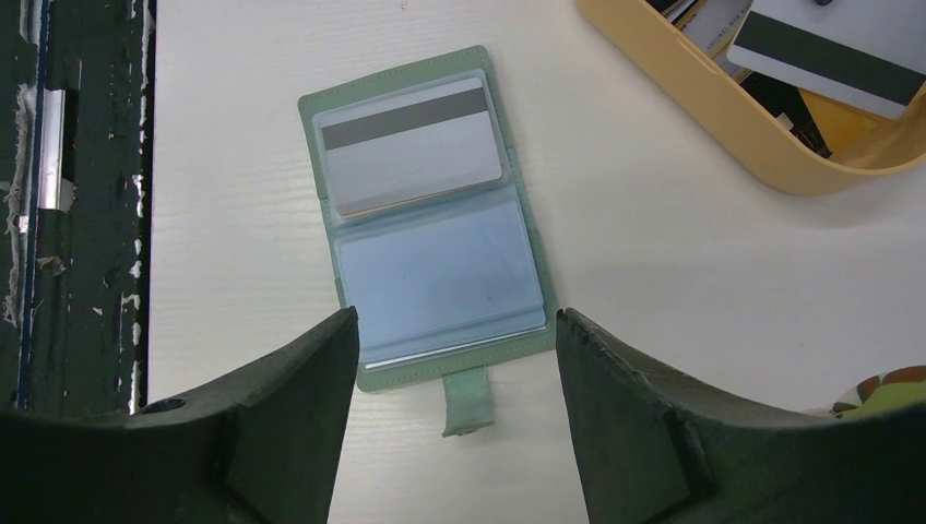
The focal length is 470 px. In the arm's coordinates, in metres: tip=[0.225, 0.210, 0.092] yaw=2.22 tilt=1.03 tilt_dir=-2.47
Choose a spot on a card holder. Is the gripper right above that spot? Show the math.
Card holder: pixel (441, 275)
Going straight down, the gripper lands at: (464, 321)
Error right in the image ≈ -0.011 m
Error up in the image ≈ 0.022 m
Image right, in the arm's axes = (cos(yaw), sin(yaw)) = (cos(2.22), sin(2.22)) = (-0.605, 0.797)
Image up, in the arm's axes = (-sin(yaw), cos(yaw)) = (-0.797, -0.605)
Move = error right × image right + error up × image up = -0.011 × (-0.605, 0.797) + 0.022 × (-0.797, -0.605) = (-0.011, -0.022) m
New position = tip + move = (0.225, 0.210) + (-0.011, -0.022) = (0.214, 0.188) m
Length of the move = √((-0.011)² + (-0.022)²) = 0.025 m
Lined up (within 0.02 m)? 0.025 ≥ 0.02, so no
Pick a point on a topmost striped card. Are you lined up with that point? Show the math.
Topmost striped card: pixel (840, 48)
Going straight down, the gripper lands at: (464, 321)
Error right in the image ≈ 0.166 m
Error up in the image ≈ 0.118 m
Image right, in the arm's axes = (cos(yaw), sin(yaw)) = (cos(2.22), sin(2.22)) = (-0.605, 0.797)
Image up, in the arm's axes = (-sin(yaw), cos(yaw)) = (-0.797, -0.605)
Move = error right × image right + error up × image up = 0.166 × (-0.605, 0.797) + 0.118 × (-0.797, -0.605) = (-0.194, 0.061) m
New position = tip + move = (0.225, 0.210) + (-0.194, 0.061) = (0.031, 0.271) m
Length of the move = √((-0.194)² + 0.061²) = 0.203 m
Lined up (within 0.02 m)? 0.203 ≥ 0.02, so no
